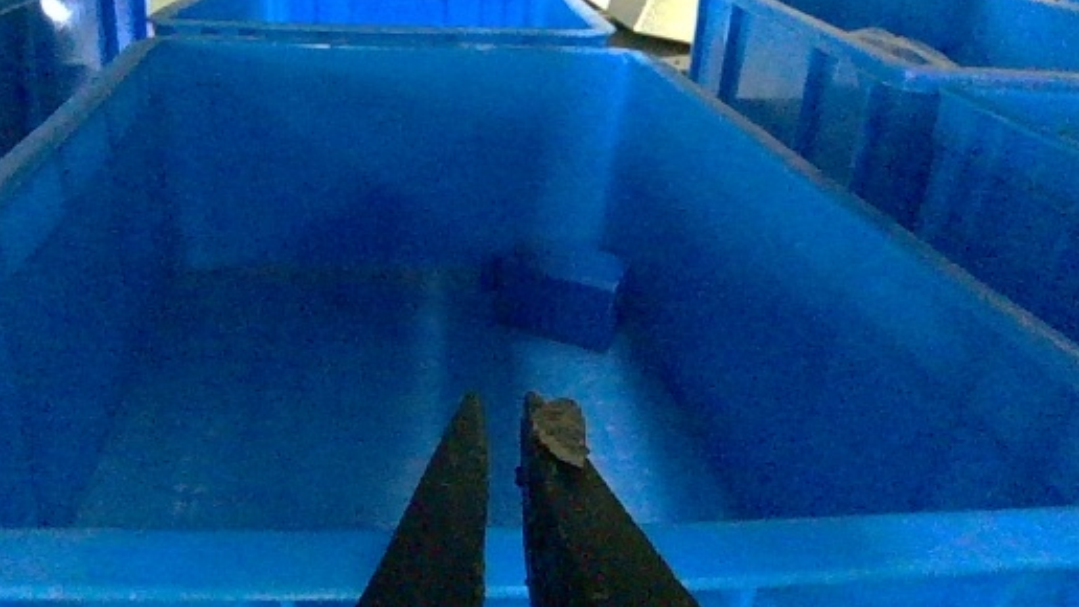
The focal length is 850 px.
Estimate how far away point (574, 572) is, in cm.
7.3
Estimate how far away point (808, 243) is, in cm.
32.5
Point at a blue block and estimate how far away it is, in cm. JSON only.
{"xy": [555, 289], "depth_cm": 49.2}
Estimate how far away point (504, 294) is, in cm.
51.3
